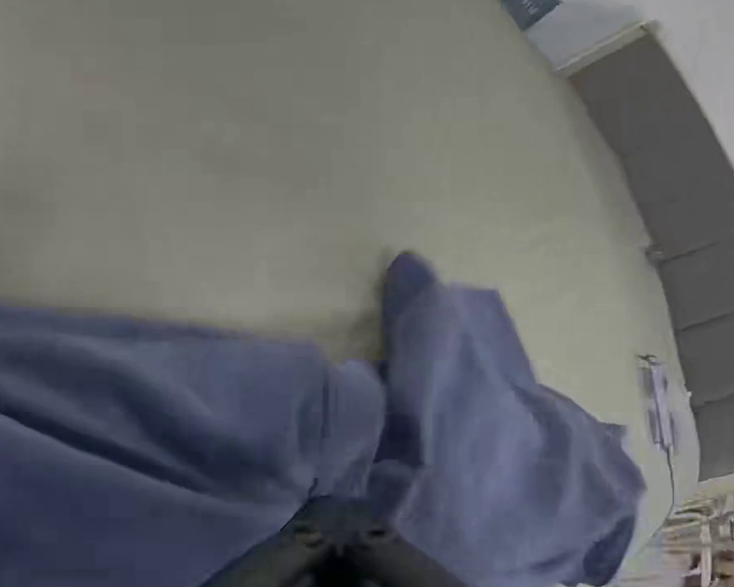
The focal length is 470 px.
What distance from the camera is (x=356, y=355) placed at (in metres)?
0.191

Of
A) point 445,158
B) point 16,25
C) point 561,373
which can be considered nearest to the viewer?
point 16,25

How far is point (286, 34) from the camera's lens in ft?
0.747

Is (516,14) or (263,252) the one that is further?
(516,14)

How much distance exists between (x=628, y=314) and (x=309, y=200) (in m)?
0.646

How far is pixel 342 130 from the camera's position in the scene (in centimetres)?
23.6

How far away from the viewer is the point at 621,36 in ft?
3.564

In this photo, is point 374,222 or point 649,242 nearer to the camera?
point 374,222

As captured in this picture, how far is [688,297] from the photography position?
863 mm

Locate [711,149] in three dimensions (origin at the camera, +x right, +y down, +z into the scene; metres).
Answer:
(0.824, -0.350, 0.886)

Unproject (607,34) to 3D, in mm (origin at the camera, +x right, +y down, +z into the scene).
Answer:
(715, -765, 1126)

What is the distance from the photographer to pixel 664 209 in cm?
93.5

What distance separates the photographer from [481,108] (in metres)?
0.436

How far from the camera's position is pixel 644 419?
24.22 inches

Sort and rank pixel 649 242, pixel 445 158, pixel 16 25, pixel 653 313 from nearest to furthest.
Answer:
pixel 16 25, pixel 445 158, pixel 653 313, pixel 649 242

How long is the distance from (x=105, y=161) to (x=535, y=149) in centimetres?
53.2

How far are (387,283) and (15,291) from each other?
0.160m

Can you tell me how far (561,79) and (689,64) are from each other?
65.5cm

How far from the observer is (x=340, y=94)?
0.808 ft

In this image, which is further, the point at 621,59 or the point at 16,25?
the point at 621,59

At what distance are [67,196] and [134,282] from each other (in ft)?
0.111

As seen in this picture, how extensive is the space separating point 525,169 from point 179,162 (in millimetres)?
410

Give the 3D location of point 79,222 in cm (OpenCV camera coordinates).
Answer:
(-8.4, -2.2, 11.9)
